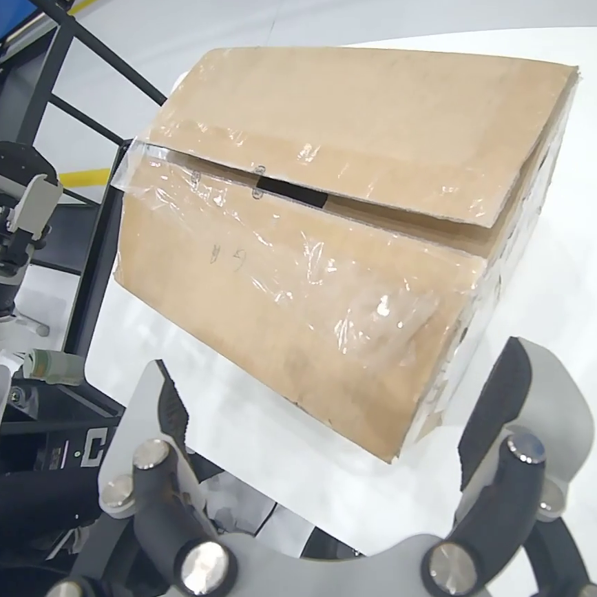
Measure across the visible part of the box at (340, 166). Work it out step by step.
Physical size ≈ 24.9 cm
Endpoints: (245, 370), (395, 50)
Apparent size = √((395 − 245)² + (370 − 50)²) = 353 px
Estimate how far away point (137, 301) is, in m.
0.559
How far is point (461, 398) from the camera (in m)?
0.332
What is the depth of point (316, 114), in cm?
22.8
